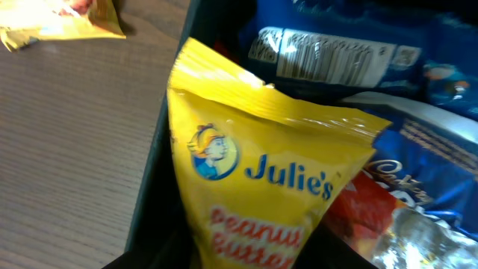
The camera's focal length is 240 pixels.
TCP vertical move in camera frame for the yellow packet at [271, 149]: Up.
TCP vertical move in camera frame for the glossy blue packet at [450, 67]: Up.
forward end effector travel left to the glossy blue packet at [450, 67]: 1 cm.
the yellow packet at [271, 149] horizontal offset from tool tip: 1 cm right.
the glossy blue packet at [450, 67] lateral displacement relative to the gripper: 7 cm right.
